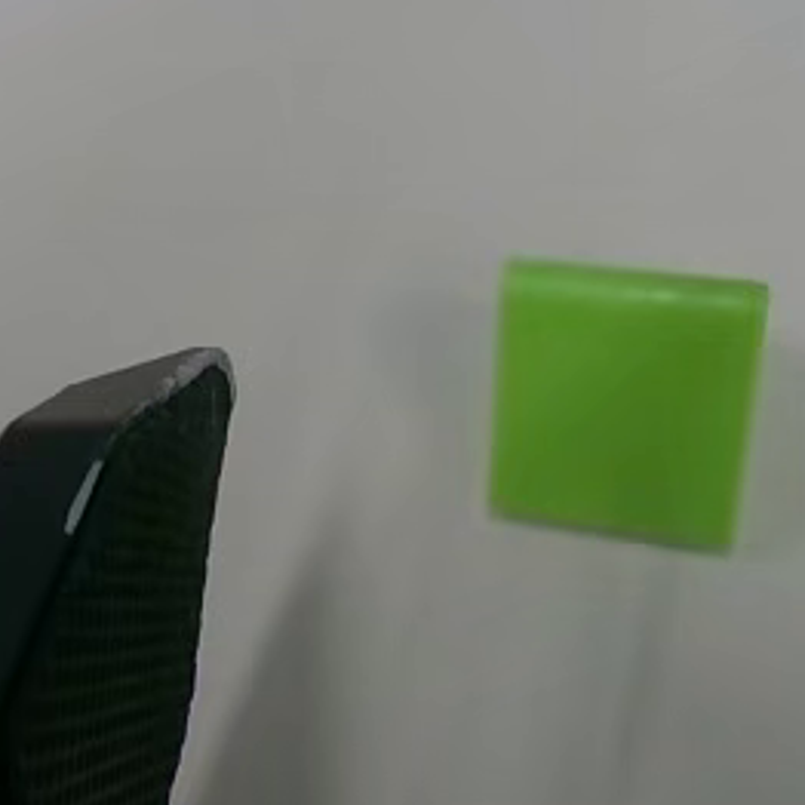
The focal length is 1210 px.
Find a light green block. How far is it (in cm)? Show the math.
Location: (631, 400)
Edge pixels: (608, 535), (637, 269)
Size in pixels = √((637 - 608)² + (535 - 269)²) = 268 px
Physical size ≈ 3.1 cm
Distance = focal length × physical size / size in pixels = 1210 × 3.1 / 268 = 14.0 cm
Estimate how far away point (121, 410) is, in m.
0.077
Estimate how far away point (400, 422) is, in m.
0.151
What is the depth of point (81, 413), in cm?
7.7
